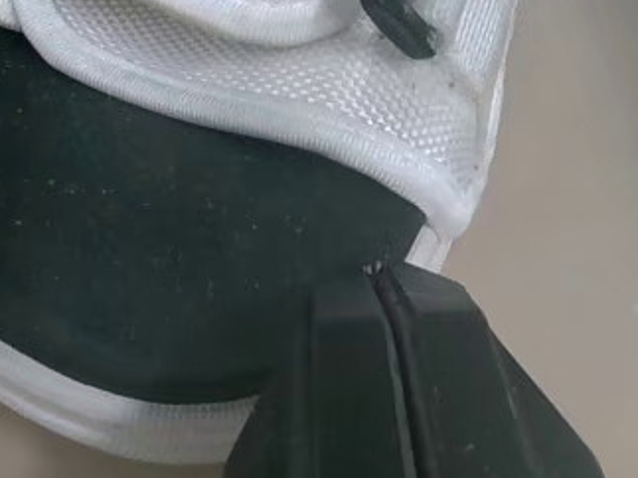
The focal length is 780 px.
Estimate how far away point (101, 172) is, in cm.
10.5
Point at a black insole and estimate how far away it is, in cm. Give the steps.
Position in the image: (139, 249)
Edges: (62, 371), (168, 118)
Size in pixels = √((168 − 62)² + (371 − 118)²) = 274 px
Real size ≈ 3.8 cm
Depth = focal length × real size ÷ size in pixels = 780 × 3.8 ÷ 274 = 10.8 cm
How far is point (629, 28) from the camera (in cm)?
17.5
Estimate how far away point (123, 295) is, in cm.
9.8
